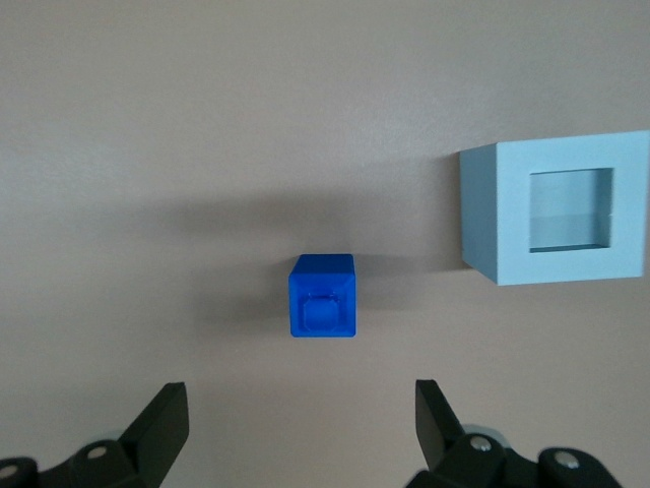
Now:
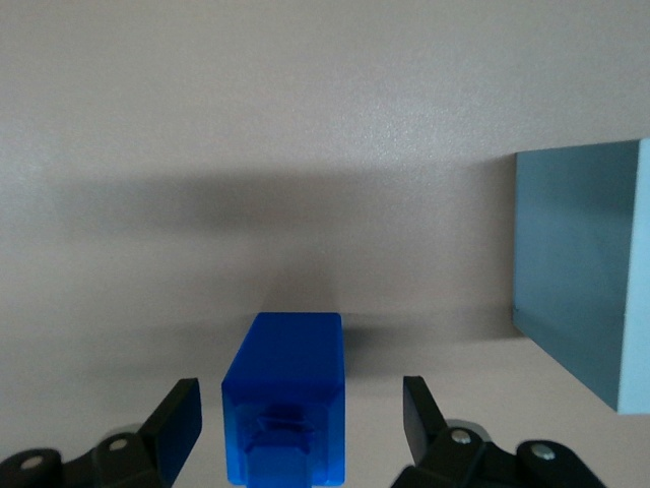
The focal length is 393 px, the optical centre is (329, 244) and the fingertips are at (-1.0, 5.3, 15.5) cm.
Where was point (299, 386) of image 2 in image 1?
[331, 276]
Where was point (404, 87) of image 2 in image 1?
[389, 113]
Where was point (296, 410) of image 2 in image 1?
[330, 289]
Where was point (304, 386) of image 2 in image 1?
[334, 276]
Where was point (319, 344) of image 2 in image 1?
[340, 263]
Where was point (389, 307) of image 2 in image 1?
[383, 249]
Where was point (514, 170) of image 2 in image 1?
[458, 162]
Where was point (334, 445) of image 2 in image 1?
[350, 310]
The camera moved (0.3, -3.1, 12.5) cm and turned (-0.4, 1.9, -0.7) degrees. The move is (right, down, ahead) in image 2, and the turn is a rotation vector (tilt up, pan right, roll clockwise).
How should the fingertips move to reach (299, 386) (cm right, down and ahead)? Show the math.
In image 1: (331, 276)
Lens distortion: small
Without the rotation = (331, 276) rotated by (0.4, -1.9, 0.7) degrees = (318, 273)
Parallax in y = 273 - 386 = -113 px
Pixels from centre = 273 - 244 = 29 px
Depth = (focal length × move down - pixels from centre × move ahead) / parallax = (393 × (-3.1) - 29 × 12.5) / (-113) = (-1218.3 - 362.5) / (-113) = -1580.8 / (-113) = 14.0 cm
Right of the camera = (x - centre x) × depth / focal length = (299 - 329) × 14.0 / 393 = -1.1 cm
Down from the camera = (y - centre y) × depth / focal length = (386 - 244) × 14.0 / 393 = 5.1 cm
From the fingertips = (right, down, depth) - fingertips = (-1.1, 5.1, 14.0) - (-1.0, 5.3, 15.5) = (-0.1, -0.2, -1.5) cm
Would closing now pinch that exact spot? yes
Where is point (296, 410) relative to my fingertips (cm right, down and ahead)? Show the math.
In image 1: (330, 289)
Lens distortion: small
Without the rotation = (330, 289) rotated by (0.4, -1.9, 0.7) degrees = (316, 286)
Parallax in y = 286 - 410 = -124 px
Pixels from centre = 286 - 244 = 42 px
Depth = (focal length × move down - pixels from centre × move ahead) / parallax = (393 × (-3.1) - 42 × 12.5) / (-124) = (-1218.3 - 525) / (-124) = -1743.3 / (-124) = 14.1 cm
Right of the camera = (x - centre x) × depth / focal length = (296 - 329) × 14.1 / 393 = -1.2 cm
Down from the camera = (y - centre y) × depth / focal length = (410 - 244) × 14.1 / 393 = 6.0 cm
From the fingertips = (right, down, depth) - fingertips = (-1.2, 6.0, 14.1) - (-1.0, 5.3, 15.5) = (-0.2, 0.7, -1.4) cm
Would closing now pinch that exact spot? yes
